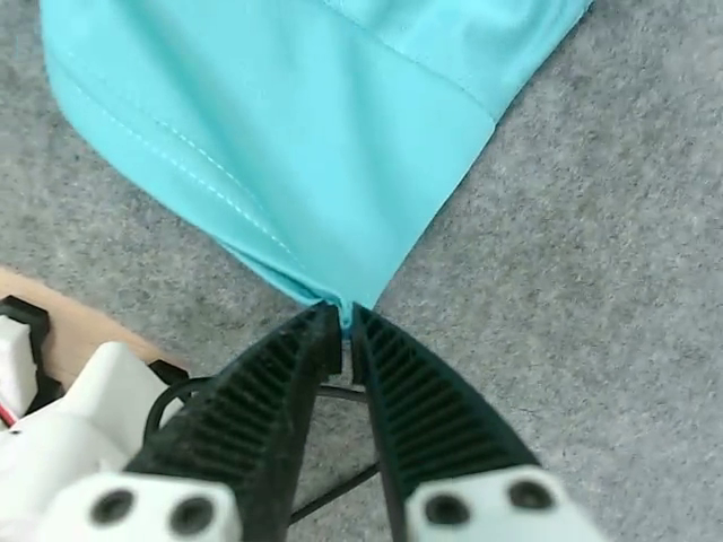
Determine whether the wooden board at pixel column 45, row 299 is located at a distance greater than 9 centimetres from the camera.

Yep.

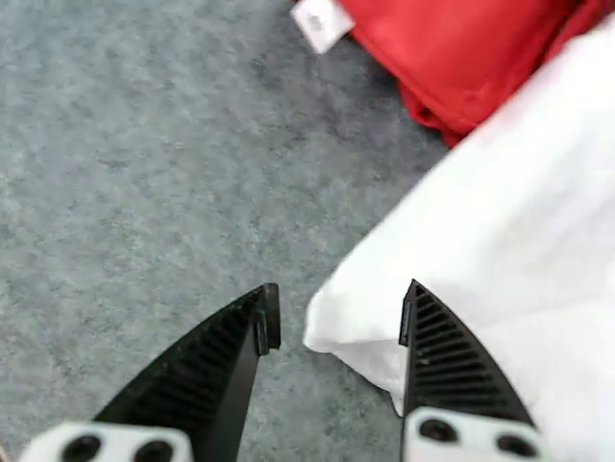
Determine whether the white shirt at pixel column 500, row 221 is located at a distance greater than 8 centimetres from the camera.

Yep.

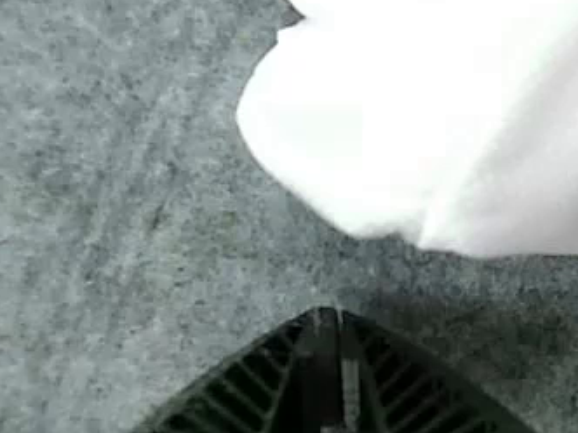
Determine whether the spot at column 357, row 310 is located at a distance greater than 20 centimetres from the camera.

Nope.

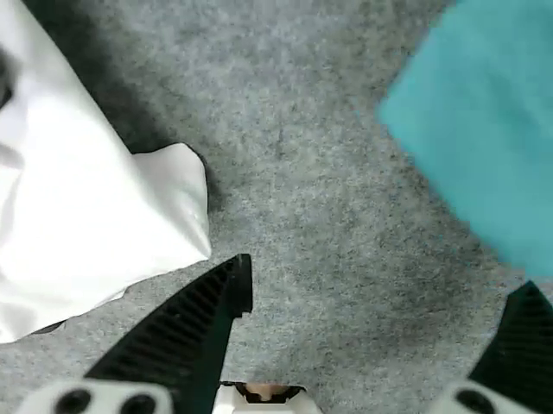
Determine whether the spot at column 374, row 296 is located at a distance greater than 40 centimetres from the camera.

Nope.

